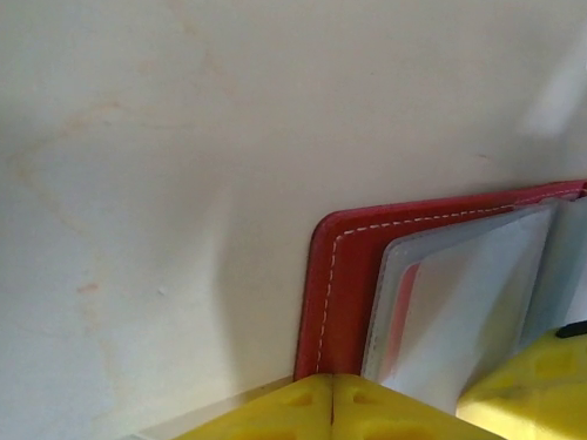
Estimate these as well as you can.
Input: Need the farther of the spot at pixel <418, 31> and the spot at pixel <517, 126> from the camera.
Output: the spot at pixel <517, 126>
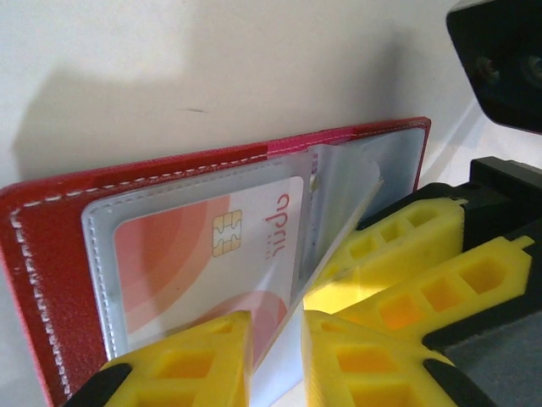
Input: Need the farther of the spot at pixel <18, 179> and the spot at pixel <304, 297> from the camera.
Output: the spot at pixel <304, 297>
